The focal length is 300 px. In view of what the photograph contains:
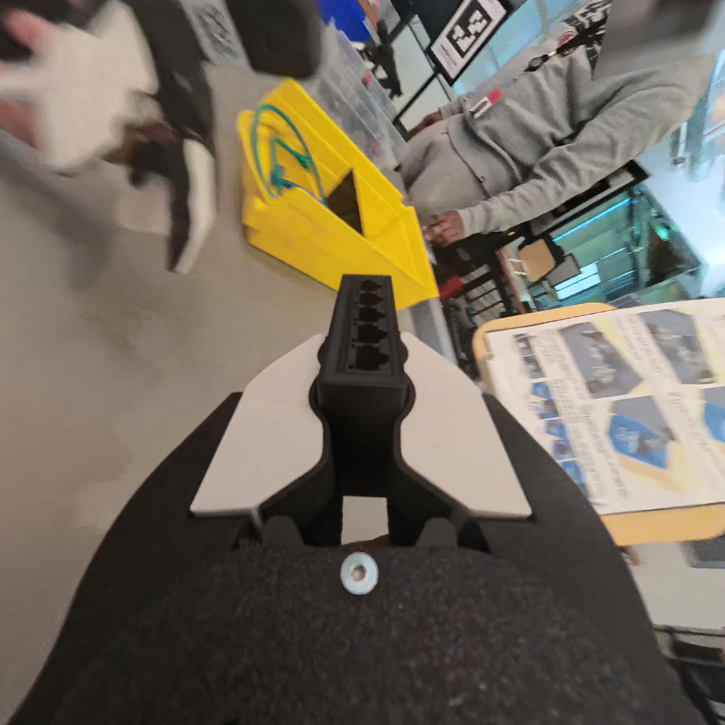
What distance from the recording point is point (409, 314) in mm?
646

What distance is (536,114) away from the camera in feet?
2.77

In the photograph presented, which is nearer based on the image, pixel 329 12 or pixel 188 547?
pixel 188 547

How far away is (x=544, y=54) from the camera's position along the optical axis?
819 mm

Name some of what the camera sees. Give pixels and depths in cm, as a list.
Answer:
- black plastic ethernet switch (363, 353): 9.6 cm
- yellow plastic bin (333, 243): 36.8 cm

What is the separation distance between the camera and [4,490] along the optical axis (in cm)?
15.9

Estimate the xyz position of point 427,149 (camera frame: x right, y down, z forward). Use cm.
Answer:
(22.6, -74.5, 106.4)

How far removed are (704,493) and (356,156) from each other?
0.65m

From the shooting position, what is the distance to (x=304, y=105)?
1.340 ft

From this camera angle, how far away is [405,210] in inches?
22.54

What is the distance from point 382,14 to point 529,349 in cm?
409.3

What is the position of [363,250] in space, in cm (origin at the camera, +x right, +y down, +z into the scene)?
(0.1, -14.0, 38.2)

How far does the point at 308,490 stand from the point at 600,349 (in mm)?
551

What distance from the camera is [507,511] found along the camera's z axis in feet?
0.20

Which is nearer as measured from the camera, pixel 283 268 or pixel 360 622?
pixel 360 622

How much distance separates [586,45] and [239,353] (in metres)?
1.15

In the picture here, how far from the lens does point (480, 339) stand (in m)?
0.52

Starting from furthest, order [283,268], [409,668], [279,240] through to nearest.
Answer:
[283,268] → [279,240] → [409,668]
